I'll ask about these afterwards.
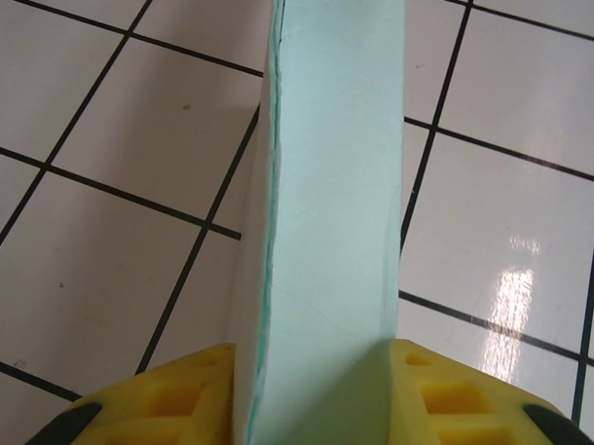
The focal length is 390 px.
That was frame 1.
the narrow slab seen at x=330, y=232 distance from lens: 3.4 inches.
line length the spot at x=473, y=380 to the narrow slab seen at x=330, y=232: 1.6 inches.
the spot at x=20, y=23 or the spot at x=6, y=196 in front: The spot at x=6, y=196.
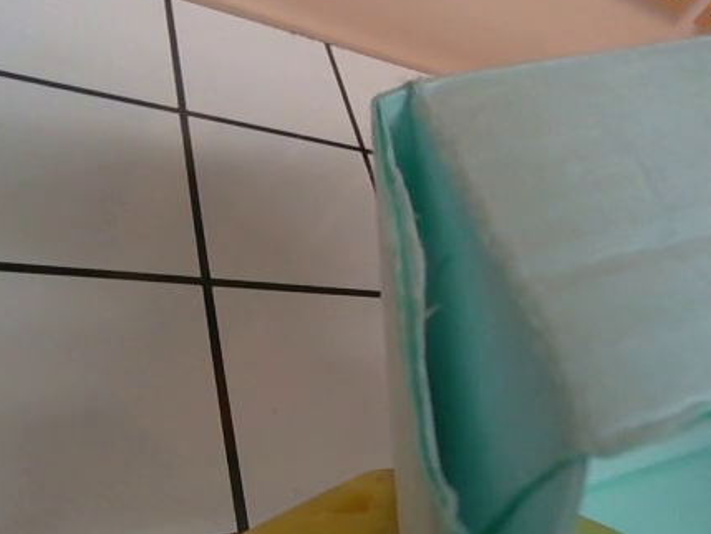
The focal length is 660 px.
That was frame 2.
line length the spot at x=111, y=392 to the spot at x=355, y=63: 11.0 inches.
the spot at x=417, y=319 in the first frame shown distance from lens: 7.5 inches.
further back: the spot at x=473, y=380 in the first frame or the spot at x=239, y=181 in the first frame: The spot at x=239, y=181 in the first frame.
